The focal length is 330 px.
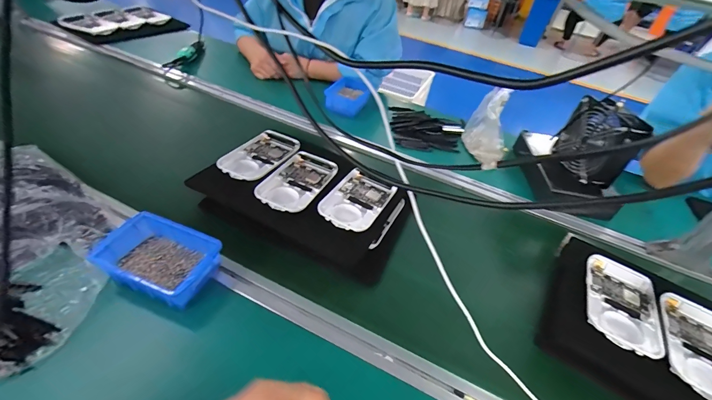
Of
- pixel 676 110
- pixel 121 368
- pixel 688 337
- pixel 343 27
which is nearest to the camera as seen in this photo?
pixel 121 368

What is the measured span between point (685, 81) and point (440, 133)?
1.847 feet

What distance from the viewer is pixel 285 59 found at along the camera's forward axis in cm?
105.4

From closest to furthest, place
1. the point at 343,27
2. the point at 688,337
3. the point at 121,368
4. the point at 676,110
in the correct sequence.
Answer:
the point at 121,368, the point at 688,337, the point at 676,110, the point at 343,27

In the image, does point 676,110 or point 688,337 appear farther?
point 676,110

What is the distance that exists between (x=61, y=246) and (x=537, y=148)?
0.944m

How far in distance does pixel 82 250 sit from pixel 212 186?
20.3 cm

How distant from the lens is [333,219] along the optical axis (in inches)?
21.48

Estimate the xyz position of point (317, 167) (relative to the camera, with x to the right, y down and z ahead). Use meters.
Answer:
(-0.075, -0.064, 0.646)

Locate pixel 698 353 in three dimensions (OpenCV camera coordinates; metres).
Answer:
(0.474, 0.213, 0.459)

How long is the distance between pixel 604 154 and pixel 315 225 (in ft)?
1.889

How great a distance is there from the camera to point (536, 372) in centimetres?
47.1

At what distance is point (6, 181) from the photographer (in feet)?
1.455

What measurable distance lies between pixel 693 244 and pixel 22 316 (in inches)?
41.01

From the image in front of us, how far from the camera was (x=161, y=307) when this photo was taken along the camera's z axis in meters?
0.446

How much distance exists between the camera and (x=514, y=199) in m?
0.722

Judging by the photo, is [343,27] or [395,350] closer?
[395,350]

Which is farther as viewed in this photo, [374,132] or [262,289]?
[374,132]

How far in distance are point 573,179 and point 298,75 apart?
846mm

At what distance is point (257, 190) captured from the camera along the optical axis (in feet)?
1.853

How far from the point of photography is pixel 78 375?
39.7cm

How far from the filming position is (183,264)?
0.483 m

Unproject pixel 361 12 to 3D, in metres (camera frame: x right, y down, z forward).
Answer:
(0.015, -0.549, 0.971)
